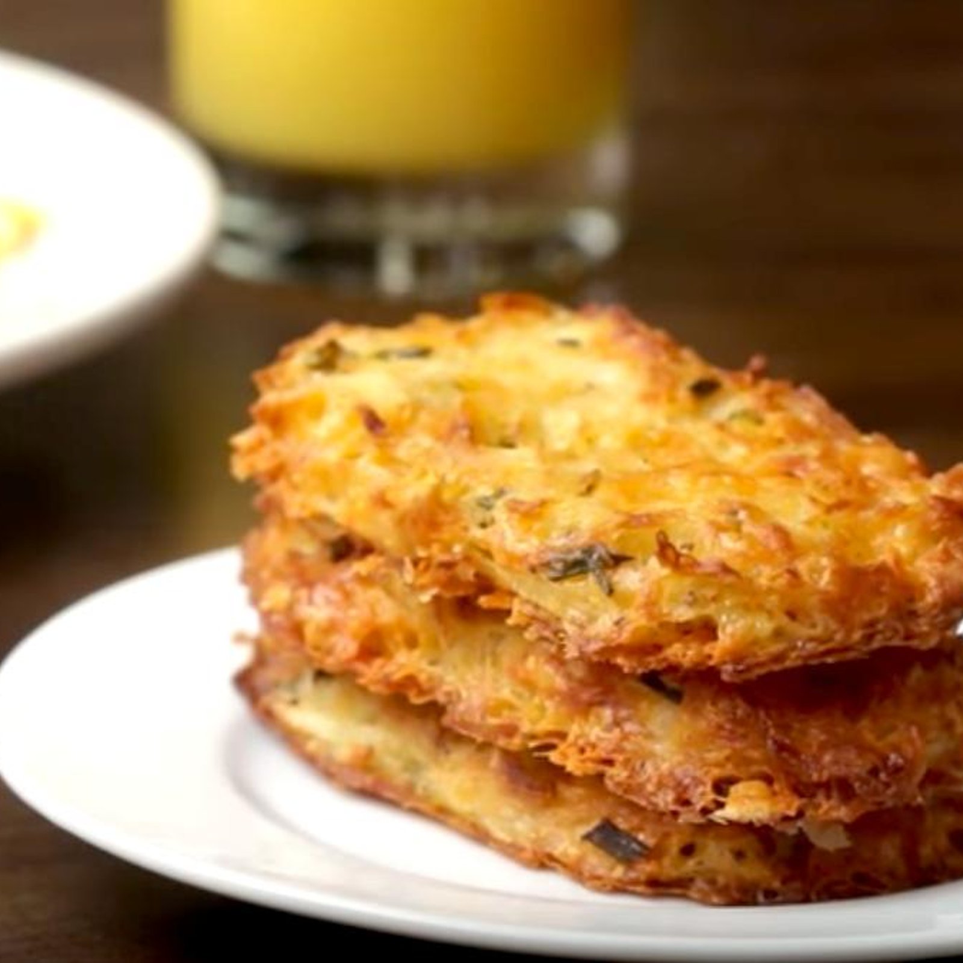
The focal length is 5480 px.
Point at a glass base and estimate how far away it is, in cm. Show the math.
Position in the image: (425, 224)
Endpoints: (219, 239), (621, 216)
Size in pixels = √((621 - 219)² + (239 - 216)²) = 403 px
Actual size ≈ 6.1 cm
Distance = focal length · actual size / size in pixels = 5480 · 6.1 / 403 = 82.9 cm
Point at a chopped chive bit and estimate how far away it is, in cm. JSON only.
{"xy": [584, 566], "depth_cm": 55.0}
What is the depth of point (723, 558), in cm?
54.6
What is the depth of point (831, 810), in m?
0.547
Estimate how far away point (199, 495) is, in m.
0.710
